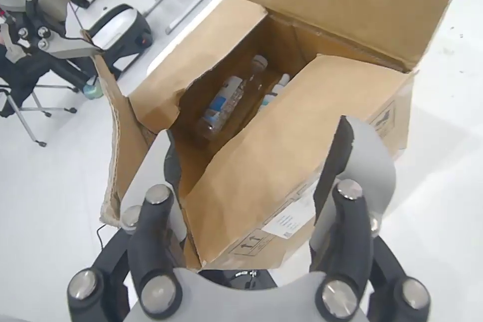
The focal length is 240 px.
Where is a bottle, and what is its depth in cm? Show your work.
Pixel: (233, 89)
Opposite edges: (197, 133), (265, 59)
Size in pixels = sqrt((265 - 197)^2 + (133 - 59)^2) = 100 px
Real size ≈ 17.9 cm
Distance from the camera = focal length * real size / size in pixels = 240 * 17.9 / 100 = 43.0 cm
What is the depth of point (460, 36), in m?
0.327
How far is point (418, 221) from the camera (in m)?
0.263
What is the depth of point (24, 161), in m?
2.119
